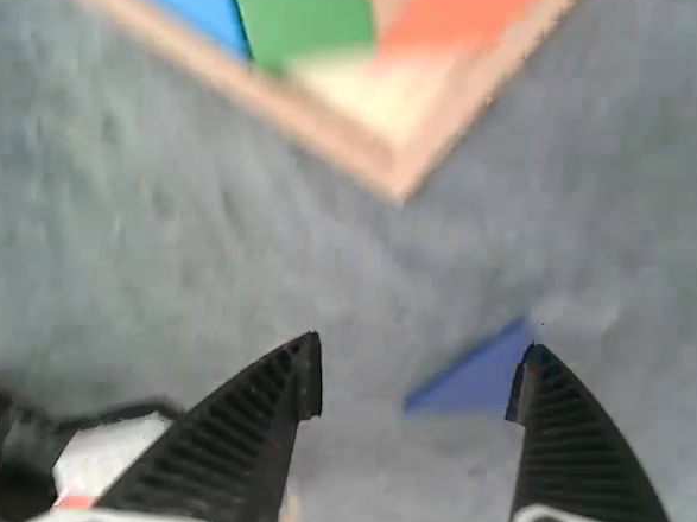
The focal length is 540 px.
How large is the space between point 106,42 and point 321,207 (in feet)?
0.28

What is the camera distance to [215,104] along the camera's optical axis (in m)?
0.18

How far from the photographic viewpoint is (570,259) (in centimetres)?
19.7

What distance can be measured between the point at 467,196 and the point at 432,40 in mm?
54

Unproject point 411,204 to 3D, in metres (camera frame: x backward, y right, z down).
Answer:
(-0.191, 0.022, -0.020)

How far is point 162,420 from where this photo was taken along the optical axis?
0.815ft

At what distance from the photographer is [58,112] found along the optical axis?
0.18 meters

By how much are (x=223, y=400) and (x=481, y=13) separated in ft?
0.40

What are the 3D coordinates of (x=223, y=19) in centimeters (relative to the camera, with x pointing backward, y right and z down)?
(-15.8, -3.6, -7.0)

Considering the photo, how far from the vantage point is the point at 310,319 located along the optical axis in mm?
222

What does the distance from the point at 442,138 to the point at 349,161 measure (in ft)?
0.10

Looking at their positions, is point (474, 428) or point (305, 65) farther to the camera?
point (474, 428)

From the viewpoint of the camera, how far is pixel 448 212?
7.54 inches

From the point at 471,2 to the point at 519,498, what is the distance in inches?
5.02

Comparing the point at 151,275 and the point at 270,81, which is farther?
the point at 151,275

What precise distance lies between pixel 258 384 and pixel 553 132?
0.407 feet

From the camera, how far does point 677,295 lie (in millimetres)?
201

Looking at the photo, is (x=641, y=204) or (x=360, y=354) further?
(x=360, y=354)

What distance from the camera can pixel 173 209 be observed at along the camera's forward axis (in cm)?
20.0

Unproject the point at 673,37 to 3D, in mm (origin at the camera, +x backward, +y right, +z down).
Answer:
(-156, 94, -65)

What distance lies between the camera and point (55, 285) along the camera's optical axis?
8.78 inches
